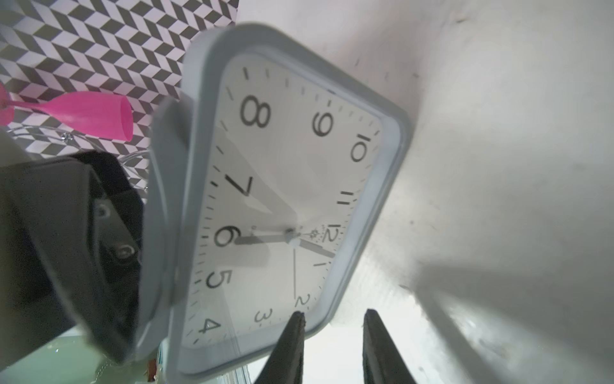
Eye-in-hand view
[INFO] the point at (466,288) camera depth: 8.9 centimetres.
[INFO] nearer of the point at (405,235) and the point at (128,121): The point at (405,235).
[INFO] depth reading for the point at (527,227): 7.3 centimetres.
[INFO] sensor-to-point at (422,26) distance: 10.7 centimetres.
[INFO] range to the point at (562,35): 6.8 centimetres.
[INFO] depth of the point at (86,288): 6.7 centimetres.
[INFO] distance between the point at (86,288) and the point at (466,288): 13.6 centimetres.
